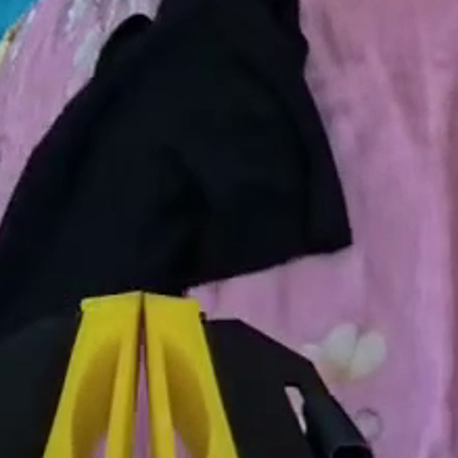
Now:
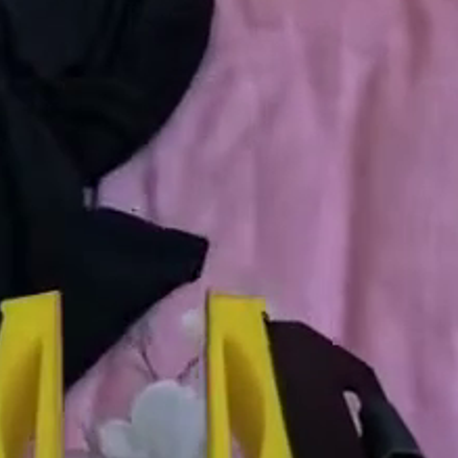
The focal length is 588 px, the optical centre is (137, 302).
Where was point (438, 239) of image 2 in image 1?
out of view
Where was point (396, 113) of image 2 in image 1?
out of view
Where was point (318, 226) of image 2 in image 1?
[420, 248]
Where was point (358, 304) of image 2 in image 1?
out of view
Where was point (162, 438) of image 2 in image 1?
out of view
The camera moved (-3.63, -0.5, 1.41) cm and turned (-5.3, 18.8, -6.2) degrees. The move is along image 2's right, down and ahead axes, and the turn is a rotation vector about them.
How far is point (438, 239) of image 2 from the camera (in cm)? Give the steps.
In image 1: out of view, so can't triangulate
Estimated depth ≈ 21.6 cm
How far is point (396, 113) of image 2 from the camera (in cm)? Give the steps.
In image 1: out of view, so can't triangulate
Estimated depth ≈ 23.9 cm
